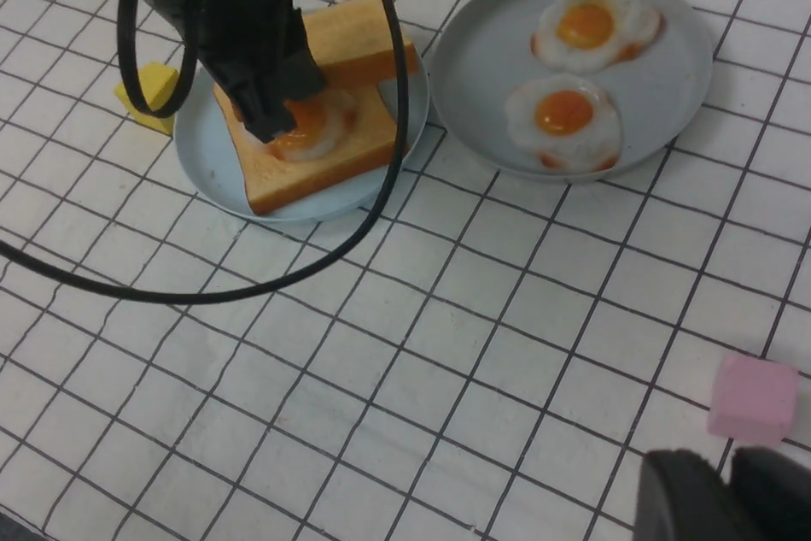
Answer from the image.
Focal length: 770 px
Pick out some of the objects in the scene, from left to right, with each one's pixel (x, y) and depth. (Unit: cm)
1. gray plate: [483, 54], 56.4 cm
2. fried egg: [570, 123], 51.8 cm
3. fried egg: [580, 37], 54.8 cm
4. pink block: [754, 400], 39.4 cm

